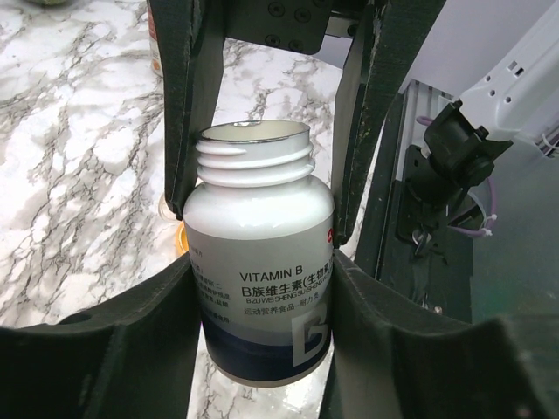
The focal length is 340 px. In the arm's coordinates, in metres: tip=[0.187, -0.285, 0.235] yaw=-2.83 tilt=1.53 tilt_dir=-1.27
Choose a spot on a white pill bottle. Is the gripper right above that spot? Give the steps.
White pill bottle: at (258, 213)
Spot straight below the gripper: (267, 256)
Offset right in the picture ≈ -0.012 m
Offset up in the picture ≈ -0.018 m, after correcting for the viewing angle (in raw pixels, the point is above the landing spot)
Picture right, in the arm's axes = (cos(yaw), sin(yaw)) = (cos(-2.83), sin(-2.83)) = (-0.952, -0.307)
Picture up, in the arm's axes = (-sin(yaw), cos(yaw)) = (0.307, -0.952)
Move = offset right × picture right + offset up × picture up = -0.012 × (-0.952, -0.307) + (-0.018) × (0.307, -0.952) = (0.006, 0.021) m
Target = tip + move = (0.187, -0.285) + (0.006, 0.021) = (0.193, -0.264) m
Length of the move = √(0.006² + 0.021²) = 0.022 m
Lined up (within 0.02 m)? 0.022 ≥ 0.02, so no
